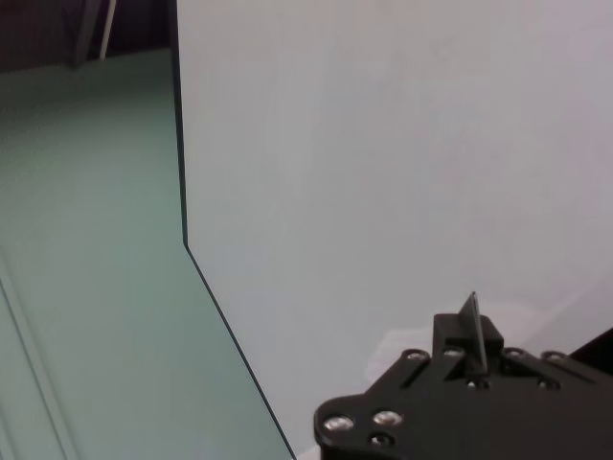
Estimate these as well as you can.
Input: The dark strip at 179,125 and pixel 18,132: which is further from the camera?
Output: Pixel 18,132.
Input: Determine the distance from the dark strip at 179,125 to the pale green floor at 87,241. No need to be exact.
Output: 1092 millimeters.
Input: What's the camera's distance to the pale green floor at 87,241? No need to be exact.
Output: 1676 millimeters.
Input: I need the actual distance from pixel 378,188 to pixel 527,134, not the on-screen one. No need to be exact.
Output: 122 millimeters.
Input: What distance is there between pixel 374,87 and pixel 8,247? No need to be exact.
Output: 1575 millimeters.
